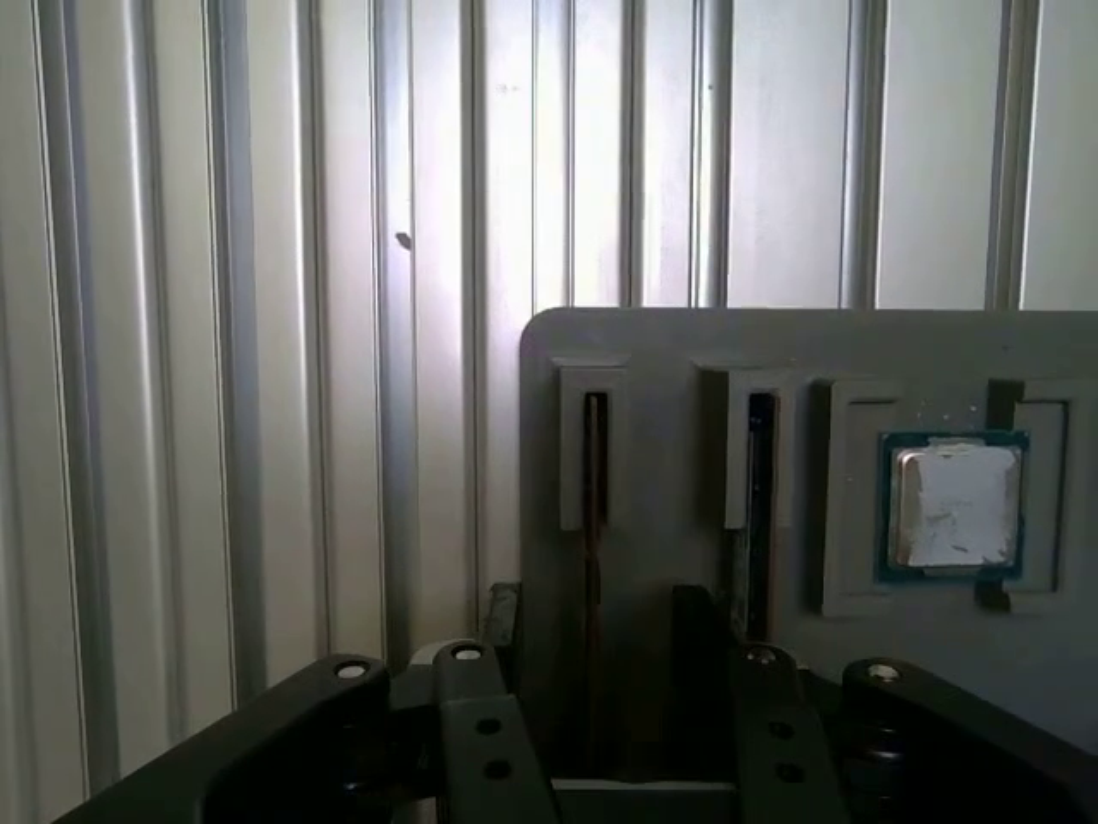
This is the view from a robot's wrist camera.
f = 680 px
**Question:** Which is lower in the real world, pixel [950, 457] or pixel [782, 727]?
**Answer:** Pixel [950, 457]

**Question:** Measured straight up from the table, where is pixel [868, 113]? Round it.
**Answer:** About 0.00 m

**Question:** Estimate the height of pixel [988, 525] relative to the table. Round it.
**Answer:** About 0.02 m

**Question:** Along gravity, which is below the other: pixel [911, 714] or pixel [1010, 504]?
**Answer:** Pixel [1010, 504]

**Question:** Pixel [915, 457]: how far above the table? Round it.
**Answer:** About 0.02 m

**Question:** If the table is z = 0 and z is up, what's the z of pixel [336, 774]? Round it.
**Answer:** About 0.08 m

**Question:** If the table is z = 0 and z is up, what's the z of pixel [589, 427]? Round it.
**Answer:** About 0.03 m

